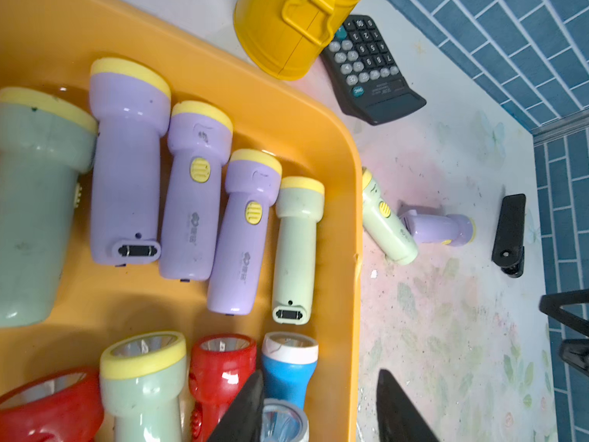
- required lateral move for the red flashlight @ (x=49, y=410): Left.
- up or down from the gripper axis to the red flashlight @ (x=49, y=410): Down.
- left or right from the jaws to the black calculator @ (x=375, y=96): Right.
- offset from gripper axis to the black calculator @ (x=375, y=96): Right 7 centimeters; up 8 centimeters.
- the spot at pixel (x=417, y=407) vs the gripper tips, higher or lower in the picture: Lower.
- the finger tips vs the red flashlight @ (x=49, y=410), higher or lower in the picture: Higher.
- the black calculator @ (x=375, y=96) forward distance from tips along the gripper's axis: 29 centimeters.
